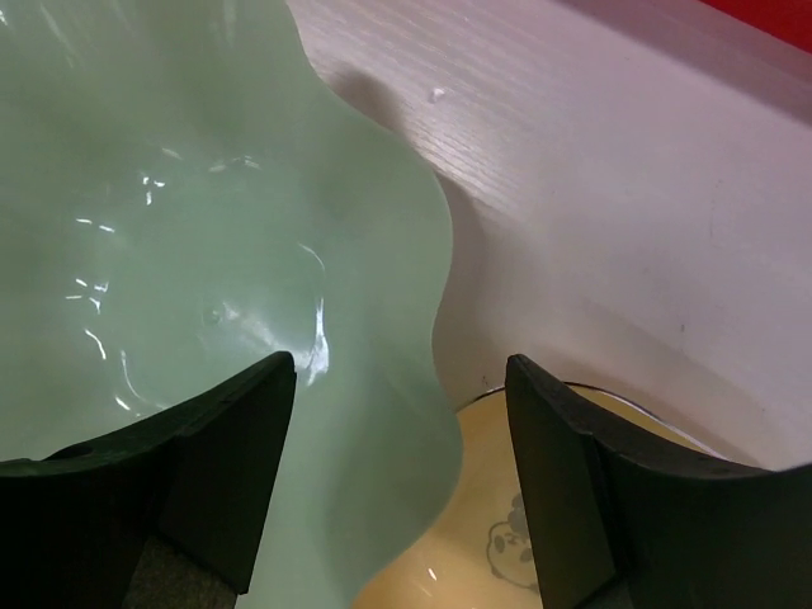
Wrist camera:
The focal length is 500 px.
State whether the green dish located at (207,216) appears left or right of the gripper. left
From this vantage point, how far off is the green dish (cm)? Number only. 20.4
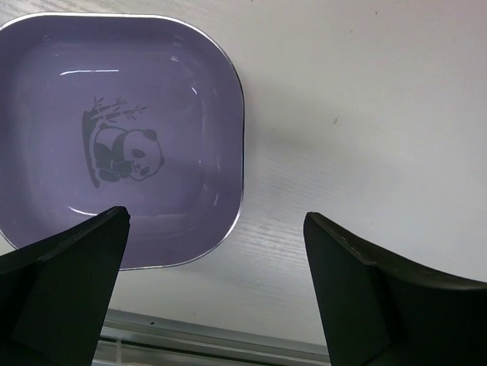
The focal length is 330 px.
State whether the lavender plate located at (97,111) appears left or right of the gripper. left
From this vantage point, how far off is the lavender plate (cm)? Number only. 20.2
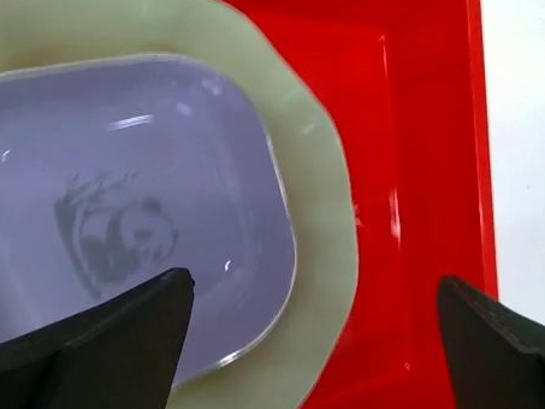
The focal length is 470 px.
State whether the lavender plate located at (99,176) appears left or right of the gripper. left
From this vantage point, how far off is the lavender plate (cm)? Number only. 21.3
